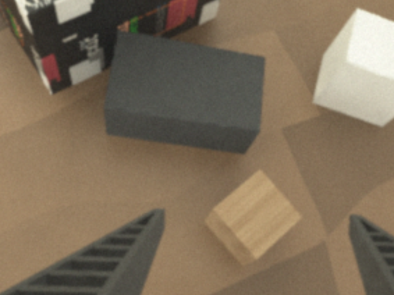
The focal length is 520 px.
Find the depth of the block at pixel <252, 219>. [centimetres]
24.3 centimetres

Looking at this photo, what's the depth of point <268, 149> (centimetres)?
28.9 centimetres

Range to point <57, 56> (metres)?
0.251 metres

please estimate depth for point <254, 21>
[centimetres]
31.5 centimetres

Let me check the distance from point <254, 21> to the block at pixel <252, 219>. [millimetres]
133 millimetres

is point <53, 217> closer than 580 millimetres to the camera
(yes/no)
yes

